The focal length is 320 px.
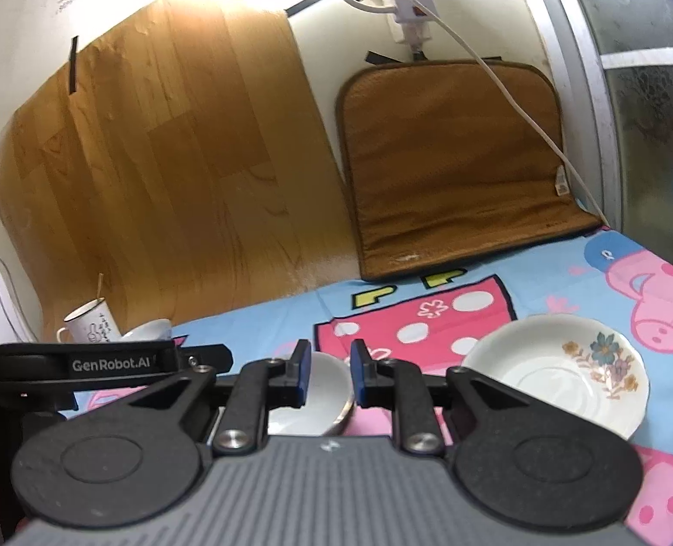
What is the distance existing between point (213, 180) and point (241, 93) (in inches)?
5.49

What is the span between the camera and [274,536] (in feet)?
0.111

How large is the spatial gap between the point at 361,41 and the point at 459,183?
251 mm

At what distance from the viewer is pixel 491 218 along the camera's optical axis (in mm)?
432

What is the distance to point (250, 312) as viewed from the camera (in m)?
0.434

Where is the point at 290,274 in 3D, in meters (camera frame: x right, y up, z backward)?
(-0.071, -0.002, -0.496)

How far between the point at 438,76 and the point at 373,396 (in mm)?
439

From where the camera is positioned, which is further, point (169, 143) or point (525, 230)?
point (169, 143)

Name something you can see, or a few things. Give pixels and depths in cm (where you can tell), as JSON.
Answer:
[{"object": "plain white ceramic bowl", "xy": [313, 400]}, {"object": "flowered white saucer", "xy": [553, 374], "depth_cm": 16.0}]

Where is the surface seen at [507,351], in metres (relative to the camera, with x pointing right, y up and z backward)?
(0.109, -0.050, -0.180)

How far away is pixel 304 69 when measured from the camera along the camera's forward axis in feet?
1.267

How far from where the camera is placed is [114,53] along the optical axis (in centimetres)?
34.8

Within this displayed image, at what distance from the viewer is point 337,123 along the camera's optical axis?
415 mm

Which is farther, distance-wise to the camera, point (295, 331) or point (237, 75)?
point (237, 75)

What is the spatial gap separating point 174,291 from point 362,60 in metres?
0.479

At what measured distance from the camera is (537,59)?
14.59 inches

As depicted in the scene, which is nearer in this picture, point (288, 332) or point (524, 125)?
point (288, 332)

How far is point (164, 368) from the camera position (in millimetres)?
125
